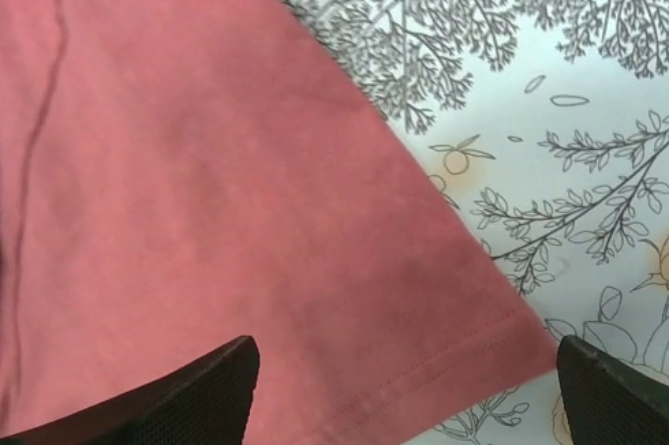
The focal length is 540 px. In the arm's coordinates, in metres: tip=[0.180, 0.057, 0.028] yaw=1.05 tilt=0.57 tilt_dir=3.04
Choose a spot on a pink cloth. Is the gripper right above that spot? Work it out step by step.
Pink cloth: pixel (190, 184)
Going straight down, the gripper lands at: (423, 320)
Error right in the picture ≈ -0.076 m
Error up in the picture ≈ 0.040 m
Picture right, in the arm's axes = (cos(yaw), sin(yaw)) = (cos(1.05), sin(1.05)) = (0.498, 0.867)
Picture up, in the arm's axes = (-sin(yaw), cos(yaw)) = (-0.867, 0.498)
Move = error right × picture right + error up × picture up = -0.076 × (0.498, 0.867) + 0.040 × (-0.867, 0.498) = (-0.073, -0.046) m
New position = tip + move = (0.180, 0.057) + (-0.073, -0.046) = (0.107, 0.011) m
Length of the move = √((-0.073)² + (-0.046)²) = 0.086 m
Lined up (within 0.02 m)? 0.086 ≥ 0.02, so no
